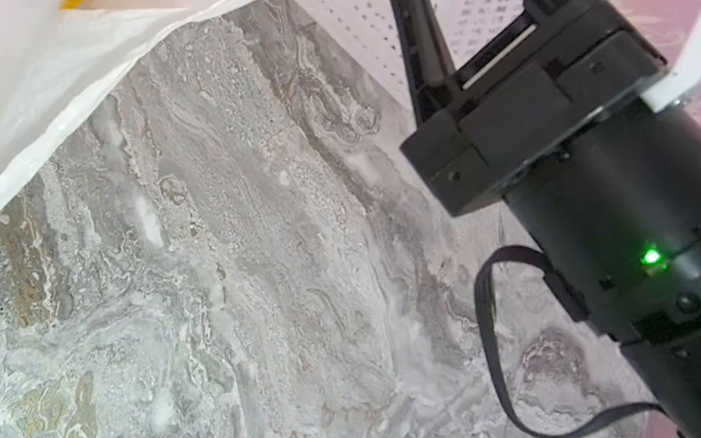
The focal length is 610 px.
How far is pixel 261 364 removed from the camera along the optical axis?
0.434 m

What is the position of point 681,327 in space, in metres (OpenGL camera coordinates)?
(0.088, -0.027, -0.212)

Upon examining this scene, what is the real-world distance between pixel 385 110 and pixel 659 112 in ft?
1.067

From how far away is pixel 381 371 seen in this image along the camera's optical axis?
521 mm

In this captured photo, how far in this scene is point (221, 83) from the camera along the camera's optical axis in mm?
410

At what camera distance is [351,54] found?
495 mm

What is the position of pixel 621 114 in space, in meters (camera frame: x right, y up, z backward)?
(0.075, 0.030, -0.210)

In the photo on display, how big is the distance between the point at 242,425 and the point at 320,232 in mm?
141

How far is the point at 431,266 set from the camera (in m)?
0.566

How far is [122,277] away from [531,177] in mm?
241

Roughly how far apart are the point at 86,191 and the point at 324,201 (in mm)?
192

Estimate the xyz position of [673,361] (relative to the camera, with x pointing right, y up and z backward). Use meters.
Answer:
(0.086, -0.036, -0.212)

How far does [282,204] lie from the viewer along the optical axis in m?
0.448

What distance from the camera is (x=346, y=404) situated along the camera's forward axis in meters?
0.494

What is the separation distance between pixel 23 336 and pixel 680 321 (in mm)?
288

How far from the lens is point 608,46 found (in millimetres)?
190

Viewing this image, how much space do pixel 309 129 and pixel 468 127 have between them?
0.893 ft

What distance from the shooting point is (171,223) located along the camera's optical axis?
38.2cm
